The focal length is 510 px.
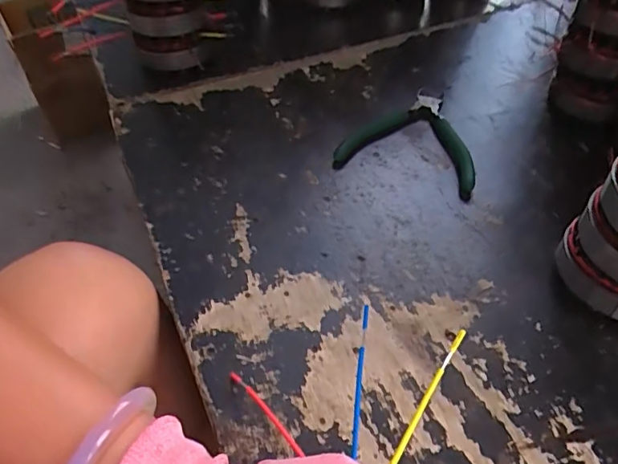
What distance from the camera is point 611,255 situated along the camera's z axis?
33.7cm

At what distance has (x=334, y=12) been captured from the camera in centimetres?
69.9

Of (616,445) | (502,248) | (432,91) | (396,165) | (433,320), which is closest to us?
(616,445)

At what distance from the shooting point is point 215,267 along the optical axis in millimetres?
392

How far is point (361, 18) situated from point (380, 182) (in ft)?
1.14

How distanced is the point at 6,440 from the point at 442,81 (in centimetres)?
51.1

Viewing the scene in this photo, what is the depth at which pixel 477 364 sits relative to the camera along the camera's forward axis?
1.102ft

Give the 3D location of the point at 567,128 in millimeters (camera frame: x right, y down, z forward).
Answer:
(251, -100, 496)

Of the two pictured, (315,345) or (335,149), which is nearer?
(315,345)

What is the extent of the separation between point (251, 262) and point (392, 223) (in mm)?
122

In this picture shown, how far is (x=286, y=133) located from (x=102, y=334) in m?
0.27

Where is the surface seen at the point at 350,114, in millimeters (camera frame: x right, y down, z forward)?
(43, -122, 531)

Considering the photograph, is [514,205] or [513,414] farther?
[514,205]

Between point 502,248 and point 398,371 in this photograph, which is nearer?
point 398,371

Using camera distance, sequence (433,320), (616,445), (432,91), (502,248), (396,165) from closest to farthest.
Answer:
(616,445) → (433,320) → (502,248) → (396,165) → (432,91)

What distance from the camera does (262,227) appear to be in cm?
41.9

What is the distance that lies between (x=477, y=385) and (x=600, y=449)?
7.4 centimetres

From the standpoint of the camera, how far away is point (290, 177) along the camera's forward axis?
46.8 cm

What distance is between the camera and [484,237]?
1.373ft

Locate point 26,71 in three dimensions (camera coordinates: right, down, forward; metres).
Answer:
(-0.830, -0.470, 1.501)

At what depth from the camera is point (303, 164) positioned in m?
0.48

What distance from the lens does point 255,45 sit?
65.0 cm

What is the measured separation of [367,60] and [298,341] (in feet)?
1.25
